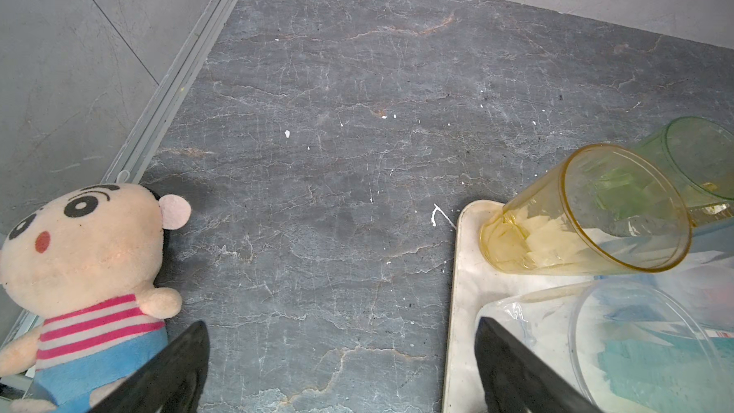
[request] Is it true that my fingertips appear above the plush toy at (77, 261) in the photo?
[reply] No.
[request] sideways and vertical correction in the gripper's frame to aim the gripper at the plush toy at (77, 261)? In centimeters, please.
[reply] 20.0 cm to the left, then 5.4 cm down.
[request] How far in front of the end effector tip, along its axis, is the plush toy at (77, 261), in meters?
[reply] 0.098 m.
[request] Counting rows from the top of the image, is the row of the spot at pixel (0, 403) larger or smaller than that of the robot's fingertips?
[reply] Larger.
